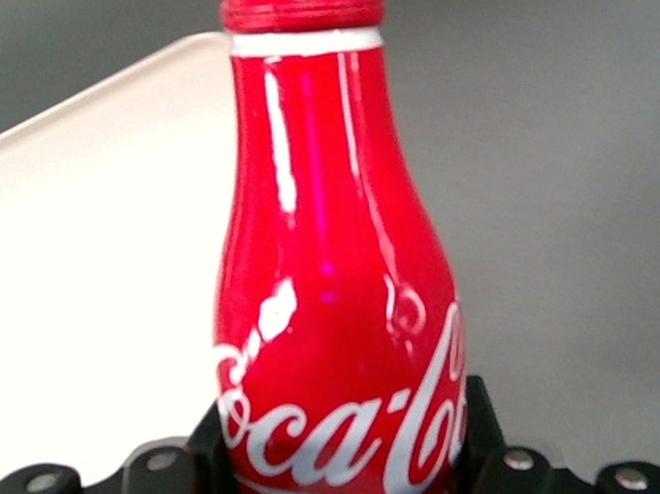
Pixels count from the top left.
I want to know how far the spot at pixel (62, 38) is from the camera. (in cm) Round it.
About 38 centimeters.
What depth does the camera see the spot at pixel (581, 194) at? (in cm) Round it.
About 32 centimeters.
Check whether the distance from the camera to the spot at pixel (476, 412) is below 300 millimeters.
Yes.
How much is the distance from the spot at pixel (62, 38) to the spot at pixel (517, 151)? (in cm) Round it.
About 28 centimeters.
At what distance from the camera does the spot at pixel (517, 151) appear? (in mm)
About 328 millimeters.
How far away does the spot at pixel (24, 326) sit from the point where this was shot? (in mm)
About 424 millimeters.
